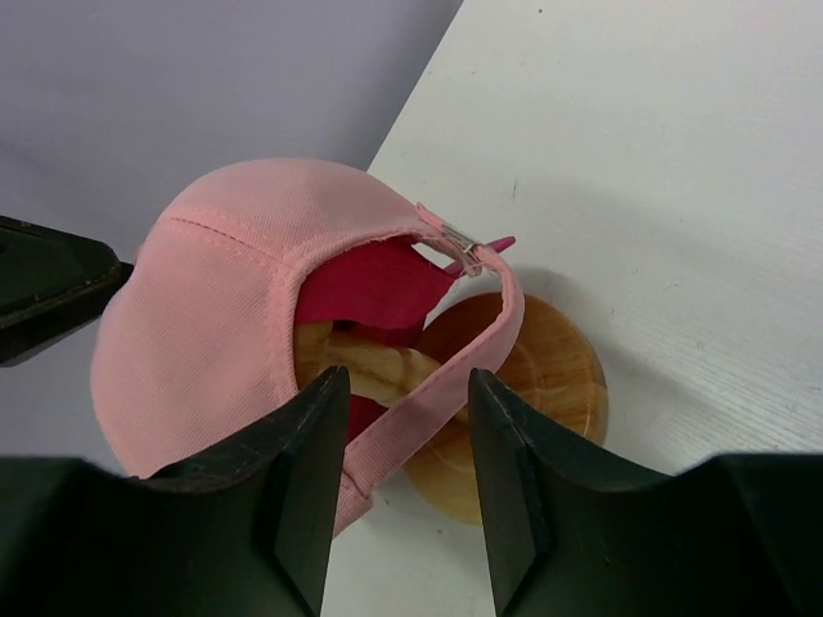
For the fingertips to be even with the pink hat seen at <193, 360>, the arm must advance 8 millimeters.
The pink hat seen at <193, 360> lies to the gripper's left.
